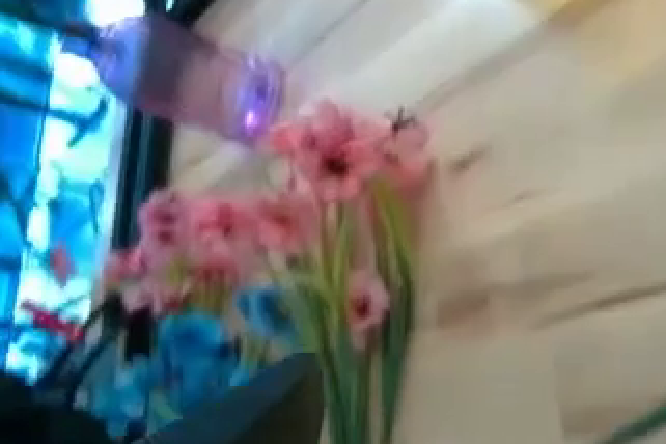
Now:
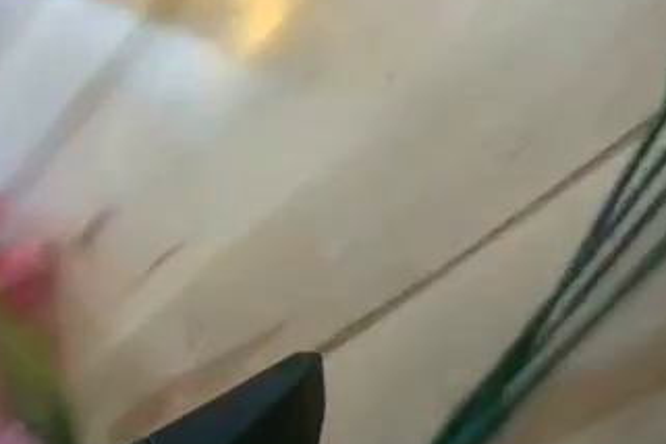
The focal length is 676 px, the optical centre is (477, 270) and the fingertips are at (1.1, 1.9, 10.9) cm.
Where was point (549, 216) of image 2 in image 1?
out of view
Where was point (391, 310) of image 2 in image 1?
out of view
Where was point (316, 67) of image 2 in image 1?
out of view
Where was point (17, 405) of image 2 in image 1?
[384, 267]
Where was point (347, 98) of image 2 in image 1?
out of view
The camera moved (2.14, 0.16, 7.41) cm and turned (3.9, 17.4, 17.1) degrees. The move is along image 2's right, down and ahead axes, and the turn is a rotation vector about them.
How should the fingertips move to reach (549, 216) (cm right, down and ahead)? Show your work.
In image 1: out of view, so can't triangulate
Estimated depth ≈ 14.1 cm
Right of the camera = (x − centre x) × depth / focal length = (549 − 477) × 14.1 / 676 = 1.5 cm
Down from the camera = (y − centre y) × depth / focal length = (216 − 270) × 14.1 / 676 = -1.1 cm
Offset = (right, down, depth) − fingertips = (1.5, -1.1, 14.1) − (1.1, 1.9, 10.9) = (0.4, -3.0, 3.2) cm
Between the fingers? no
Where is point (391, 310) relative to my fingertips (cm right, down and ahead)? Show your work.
In image 1: out of view, so can't triangulate
Estimated depth ≈ 16.2 cm
Right of the camera = (x − centre x) × depth / focal length = (391 − 477) × 16.2 / 676 = -2.1 cm
Down from the camera = (y − centre y) × depth / focal length = (310 − 270) × 16.2 / 676 = 1.0 cm
Offset = (right, down, depth) − fingertips = (-2.1, 1.0, 16.2) − (1.1, 1.9, 10.9) = (-3.2, -0.9, 5.3) cm
Between the fingers? no
